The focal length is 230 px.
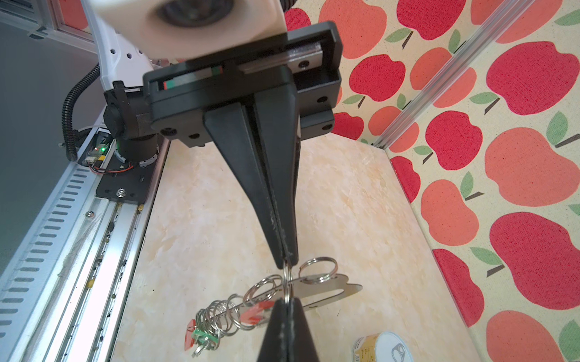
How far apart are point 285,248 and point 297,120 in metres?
0.058

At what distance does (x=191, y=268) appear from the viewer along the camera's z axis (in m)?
0.371

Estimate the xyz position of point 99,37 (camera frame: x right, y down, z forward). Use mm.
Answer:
(-248, -174, 295)

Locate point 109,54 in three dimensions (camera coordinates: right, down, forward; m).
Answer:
(-0.238, -0.156, 0.300)

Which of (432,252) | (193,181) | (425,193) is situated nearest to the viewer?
(193,181)

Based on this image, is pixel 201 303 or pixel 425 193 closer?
pixel 201 303

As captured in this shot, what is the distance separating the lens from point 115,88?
0.311 meters

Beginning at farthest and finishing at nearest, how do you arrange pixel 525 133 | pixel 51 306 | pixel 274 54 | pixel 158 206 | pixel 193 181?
pixel 525 133 → pixel 193 181 → pixel 158 206 → pixel 51 306 → pixel 274 54

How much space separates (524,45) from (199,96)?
2.732 feet

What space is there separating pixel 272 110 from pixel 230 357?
35.1cm

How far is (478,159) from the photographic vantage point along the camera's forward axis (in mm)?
634

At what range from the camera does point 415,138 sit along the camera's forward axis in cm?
81.8

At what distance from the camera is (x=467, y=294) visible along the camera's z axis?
0.606 metres

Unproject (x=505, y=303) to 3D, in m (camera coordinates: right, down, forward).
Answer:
(0.488, 0.260, 0.539)

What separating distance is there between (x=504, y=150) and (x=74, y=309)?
2.903 ft

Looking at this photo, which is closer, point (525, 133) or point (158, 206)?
point (158, 206)

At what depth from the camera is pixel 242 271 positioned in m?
0.404

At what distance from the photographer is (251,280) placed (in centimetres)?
40.1

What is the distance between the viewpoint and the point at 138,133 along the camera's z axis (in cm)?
34.6

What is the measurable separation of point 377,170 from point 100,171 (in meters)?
0.726

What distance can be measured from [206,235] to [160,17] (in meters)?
0.391

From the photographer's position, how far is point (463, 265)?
623 mm
